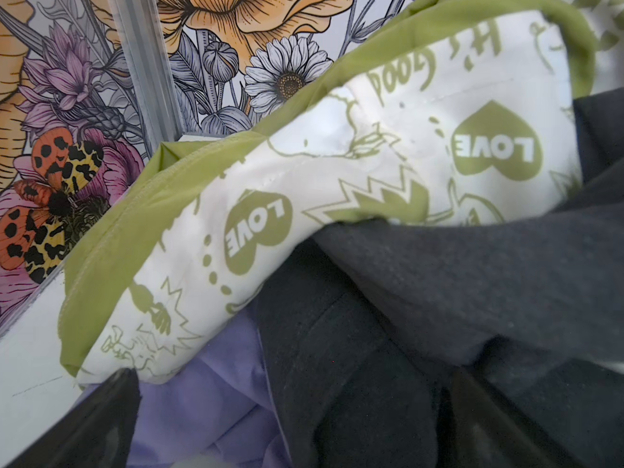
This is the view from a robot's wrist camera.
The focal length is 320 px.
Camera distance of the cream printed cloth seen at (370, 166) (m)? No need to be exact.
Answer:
Estimated at 0.10 metres.
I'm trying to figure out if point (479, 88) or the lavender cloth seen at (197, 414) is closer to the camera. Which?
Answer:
That's point (479, 88).
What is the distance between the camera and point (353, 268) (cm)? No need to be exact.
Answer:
9 centimetres or so.
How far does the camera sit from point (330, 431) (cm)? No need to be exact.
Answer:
About 12 centimetres from the camera.
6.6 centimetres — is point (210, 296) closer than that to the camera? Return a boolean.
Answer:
false
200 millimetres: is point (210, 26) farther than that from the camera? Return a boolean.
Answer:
true
